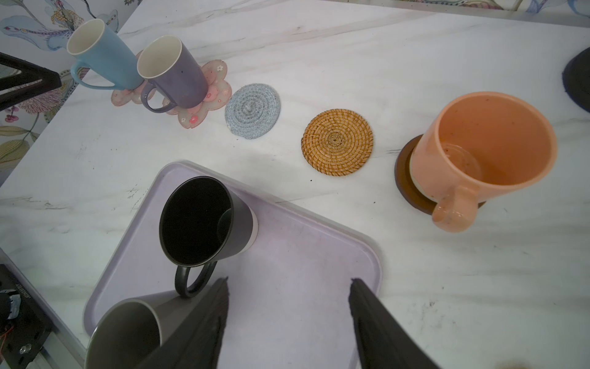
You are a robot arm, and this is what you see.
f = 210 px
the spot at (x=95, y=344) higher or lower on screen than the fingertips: lower
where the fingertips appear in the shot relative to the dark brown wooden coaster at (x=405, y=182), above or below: below
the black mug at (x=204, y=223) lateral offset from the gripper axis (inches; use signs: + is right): -4.6
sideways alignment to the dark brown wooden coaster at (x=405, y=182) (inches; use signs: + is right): +6.1
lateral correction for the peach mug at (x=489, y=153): right
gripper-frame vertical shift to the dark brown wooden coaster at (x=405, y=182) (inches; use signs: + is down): +1.6
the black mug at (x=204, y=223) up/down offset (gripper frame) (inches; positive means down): +3.7
